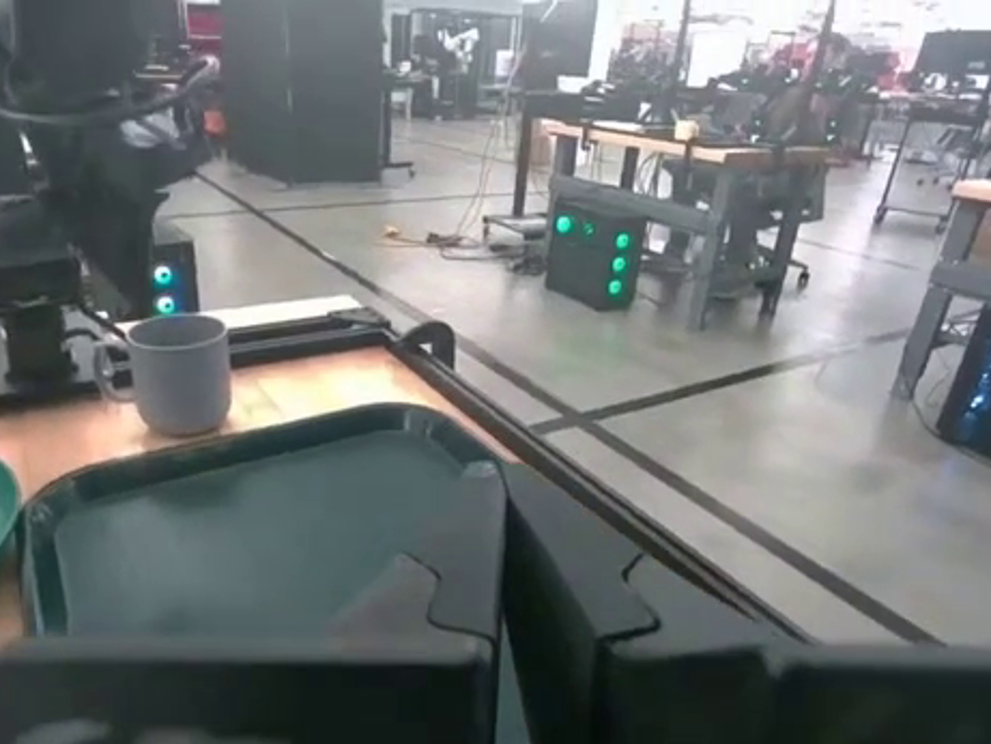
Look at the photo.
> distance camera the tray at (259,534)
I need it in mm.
499 mm.
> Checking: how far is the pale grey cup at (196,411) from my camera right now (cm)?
62.2 cm.
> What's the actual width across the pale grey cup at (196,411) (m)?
0.110 m.
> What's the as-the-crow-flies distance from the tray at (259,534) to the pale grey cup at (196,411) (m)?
0.173 m.
